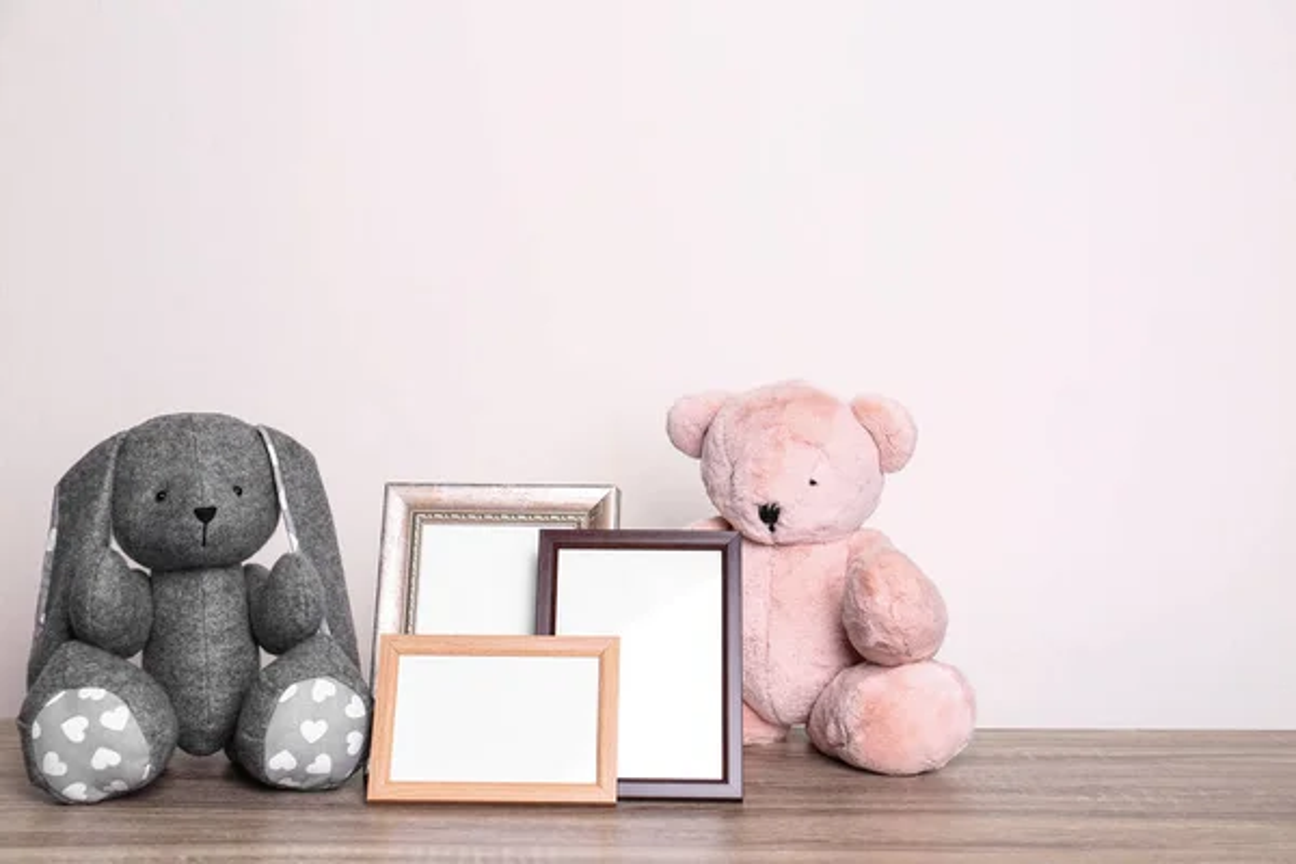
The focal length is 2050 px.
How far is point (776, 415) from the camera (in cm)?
162.9
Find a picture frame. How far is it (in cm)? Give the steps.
Position in the image: (659, 649)
Edge pixels: (616, 530), (716, 798)
Span in pixels = sqrt((716 - 616)**2 + (798 - 530)**2) = 286 px
True span ~ 21.5 cm
Distance from the camera = focal length * true span / span in pixels = 2050 * 21.5 / 286 = 154.1 cm
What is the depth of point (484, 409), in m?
1.930
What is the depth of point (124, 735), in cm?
141.9
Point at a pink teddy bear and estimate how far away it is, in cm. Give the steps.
Position in the image: (828, 577)
Edge pixels: (759, 392), (901, 772)
Span in pixels = sqrt((901 - 759)**2 + (772 - 392)**2) = 406 px
True span ~ 32.2 cm
Distance from the camera = focal length * true span / span in pixels = 2050 * 32.2 / 406 = 162.6 cm
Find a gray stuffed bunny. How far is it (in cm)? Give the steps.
Position in the image: (191, 618)
Edge pixels: (147, 783), (208, 415)
Span in pixels = sqrt((208 - 147)**2 + (783 - 415)**2) = 373 px
True span ~ 27.0 cm
Distance from the camera = focal length * true span / span in pixels = 2050 * 27.0 / 373 = 148.4 cm
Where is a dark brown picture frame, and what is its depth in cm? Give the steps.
Position in the image: (729, 644)
Edge pixels: (618, 530), (739, 800)
Span in pixels = sqrt((739 - 618)**2 + (800 - 530)**2) = 296 px
True span ~ 22.2 cm
Distance from the camera = focal length * true span / span in pixels = 2050 * 22.2 / 296 = 153.8 cm
